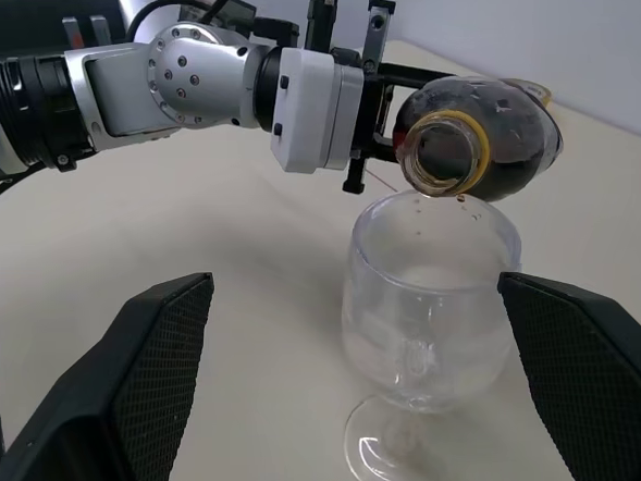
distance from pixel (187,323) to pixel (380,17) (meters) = 0.192
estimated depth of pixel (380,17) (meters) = 0.217
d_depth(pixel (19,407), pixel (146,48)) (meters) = 0.039
